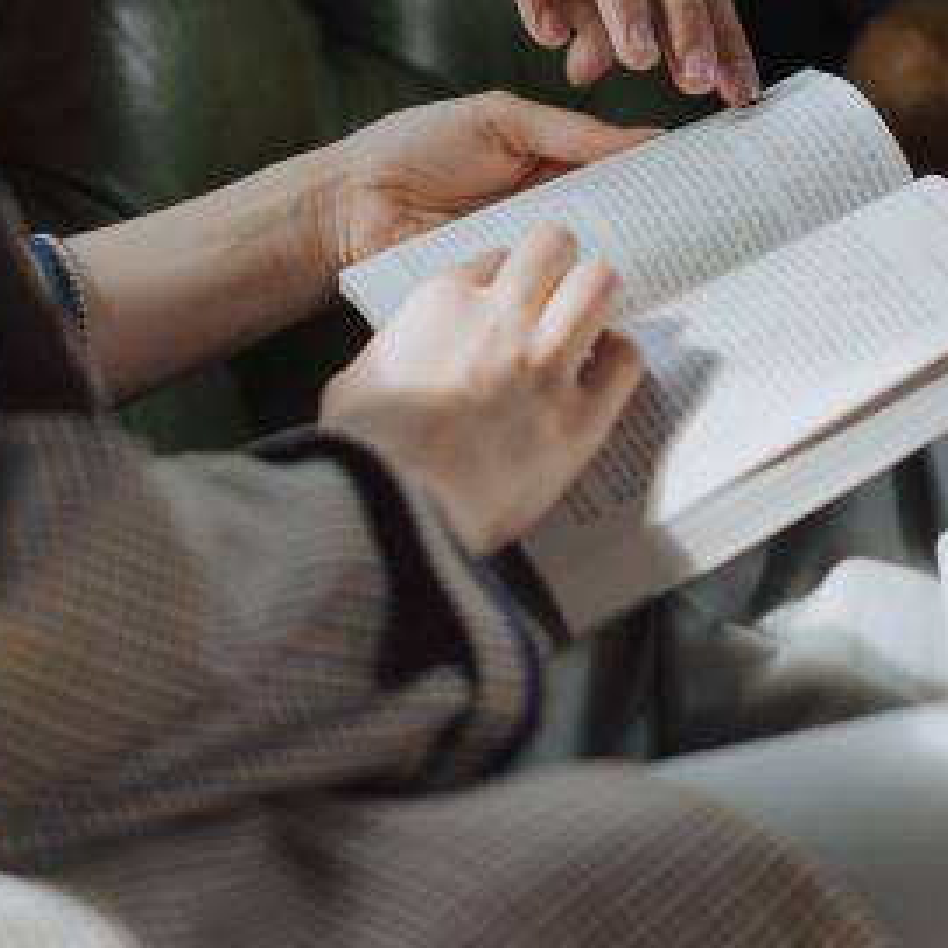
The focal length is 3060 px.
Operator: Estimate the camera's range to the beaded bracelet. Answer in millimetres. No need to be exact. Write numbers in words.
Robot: One thousand eighty-one millimetres.
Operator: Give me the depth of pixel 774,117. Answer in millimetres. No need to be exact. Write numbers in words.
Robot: One thousand eighty-two millimetres.
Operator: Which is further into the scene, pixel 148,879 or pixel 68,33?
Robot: Pixel 68,33.
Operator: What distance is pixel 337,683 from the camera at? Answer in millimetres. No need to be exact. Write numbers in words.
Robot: Eight hundred forty-one millimetres.
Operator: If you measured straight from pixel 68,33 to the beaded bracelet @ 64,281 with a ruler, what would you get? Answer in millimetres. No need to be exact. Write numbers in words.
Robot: One hundred seventy-seven millimetres.
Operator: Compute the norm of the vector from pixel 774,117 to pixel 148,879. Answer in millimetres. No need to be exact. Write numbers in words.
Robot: Three hundred eighty-two millimetres.
